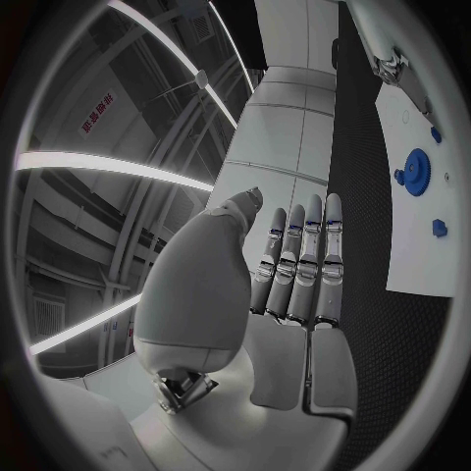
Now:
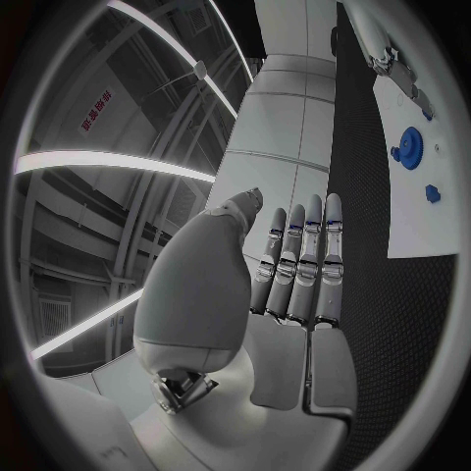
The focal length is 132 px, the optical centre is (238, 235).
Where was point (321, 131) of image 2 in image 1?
[320, 144]
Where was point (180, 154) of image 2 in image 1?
[179, 162]
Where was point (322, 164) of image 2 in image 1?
[320, 177]
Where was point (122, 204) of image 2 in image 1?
[119, 209]
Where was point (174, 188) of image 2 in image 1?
[172, 196]
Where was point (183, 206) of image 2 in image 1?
[180, 214]
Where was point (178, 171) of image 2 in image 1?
[176, 179]
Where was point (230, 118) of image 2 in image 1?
[230, 128]
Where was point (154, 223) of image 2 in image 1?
[151, 229]
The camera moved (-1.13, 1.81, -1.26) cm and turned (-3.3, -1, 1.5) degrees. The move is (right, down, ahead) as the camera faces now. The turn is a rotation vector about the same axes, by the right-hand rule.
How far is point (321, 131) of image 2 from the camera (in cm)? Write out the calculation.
In image 1: (320, 144)
Lens distortion: too large to triangulate
Depth by eye ≈ 102.8 cm
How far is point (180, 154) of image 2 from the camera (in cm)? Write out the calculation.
In image 1: (179, 162)
Lens distortion: too large to triangulate
Depth by eye ≈ 208.5 cm
